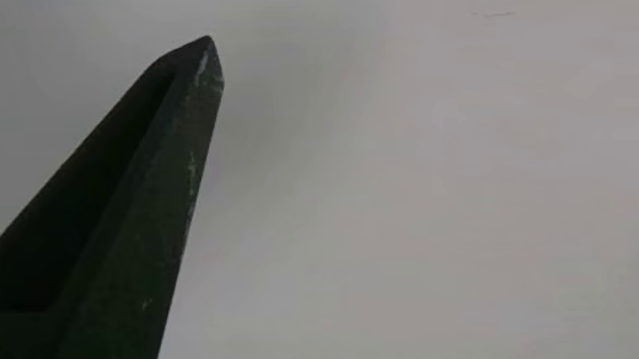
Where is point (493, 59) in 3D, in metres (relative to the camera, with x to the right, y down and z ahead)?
(0.066, -0.045, 0.294)

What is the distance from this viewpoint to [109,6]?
31.5 centimetres

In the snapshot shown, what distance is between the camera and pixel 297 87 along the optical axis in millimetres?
303

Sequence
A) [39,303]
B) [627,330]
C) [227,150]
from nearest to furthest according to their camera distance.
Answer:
[39,303] → [627,330] → [227,150]

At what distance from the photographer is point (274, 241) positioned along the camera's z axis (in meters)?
0.30

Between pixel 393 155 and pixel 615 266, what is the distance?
91mm

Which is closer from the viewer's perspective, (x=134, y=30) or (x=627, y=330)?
(x=627, y=330)

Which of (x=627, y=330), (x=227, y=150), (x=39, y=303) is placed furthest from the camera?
(x=227, y=150)

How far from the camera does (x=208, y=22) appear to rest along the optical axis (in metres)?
0.31

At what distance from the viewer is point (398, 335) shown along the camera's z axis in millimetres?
290

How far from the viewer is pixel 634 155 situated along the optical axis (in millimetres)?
284

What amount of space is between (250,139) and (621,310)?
150mm

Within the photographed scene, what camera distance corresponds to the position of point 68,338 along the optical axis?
7.5 cm

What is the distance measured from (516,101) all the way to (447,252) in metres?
0.06

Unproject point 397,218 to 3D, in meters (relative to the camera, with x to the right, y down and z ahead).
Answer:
(0.030, 0.014, 0.294)

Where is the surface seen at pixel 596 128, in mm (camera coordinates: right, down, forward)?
(104, -19, 287)

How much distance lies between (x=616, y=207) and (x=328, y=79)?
0.12 meters

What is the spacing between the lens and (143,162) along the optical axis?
0.315 ft

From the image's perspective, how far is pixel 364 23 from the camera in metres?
0.30

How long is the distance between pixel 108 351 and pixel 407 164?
0.716ft

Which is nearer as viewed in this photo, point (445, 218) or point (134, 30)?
point (445, 218)

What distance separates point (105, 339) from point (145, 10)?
0.813 feet
